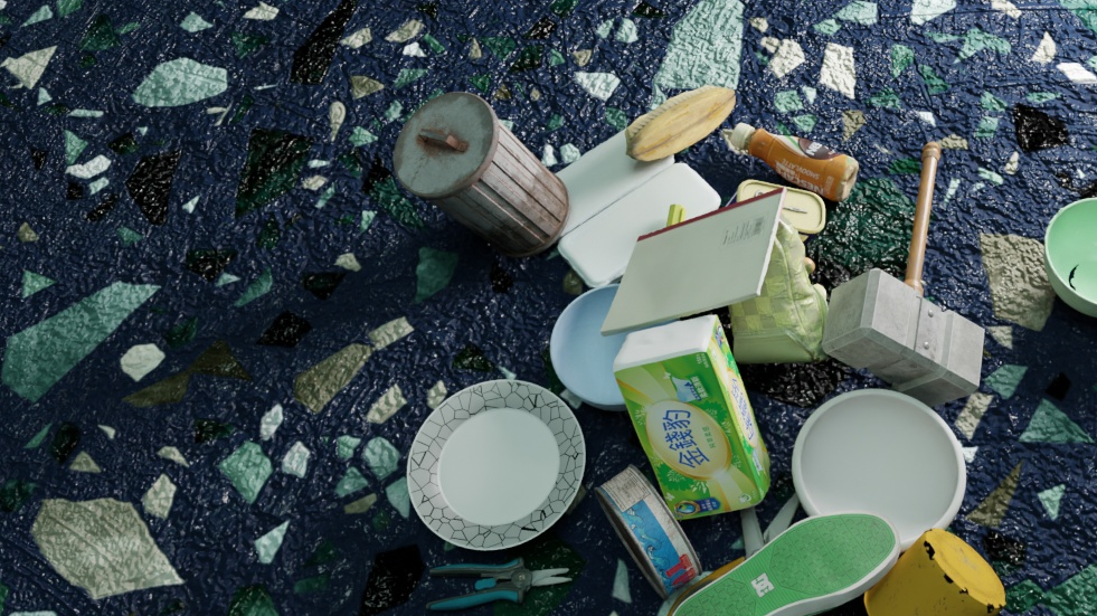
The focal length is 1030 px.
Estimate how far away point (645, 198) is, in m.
1.288
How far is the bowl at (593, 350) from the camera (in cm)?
116.2
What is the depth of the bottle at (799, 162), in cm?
131.0
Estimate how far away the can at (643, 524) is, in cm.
102.4
